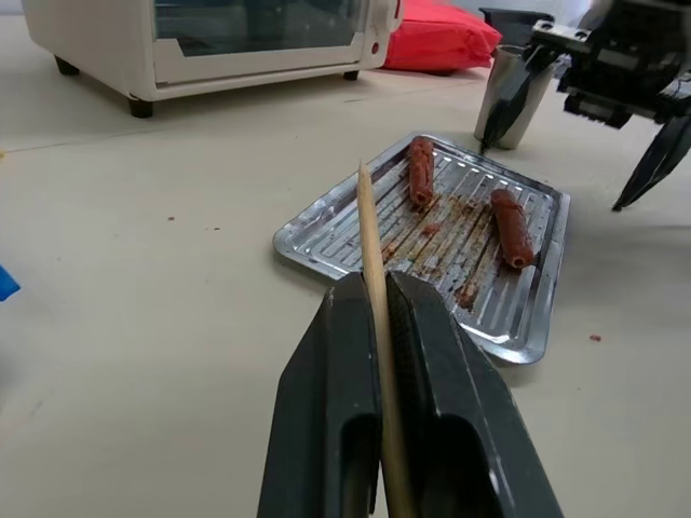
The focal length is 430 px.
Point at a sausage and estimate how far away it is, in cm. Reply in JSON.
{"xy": [516, 247], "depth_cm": 25.6}
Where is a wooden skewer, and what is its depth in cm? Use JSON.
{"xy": [394, 463], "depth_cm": 6.6}
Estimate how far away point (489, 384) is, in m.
0.064
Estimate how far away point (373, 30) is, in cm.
49.5
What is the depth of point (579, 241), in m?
0.304
